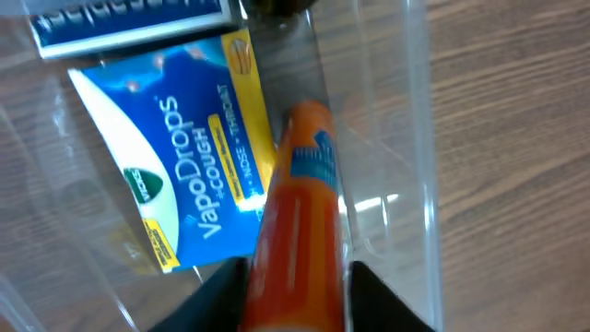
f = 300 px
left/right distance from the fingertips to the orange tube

3 millimetres to the right

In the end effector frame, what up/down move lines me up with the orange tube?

17 millimetres up

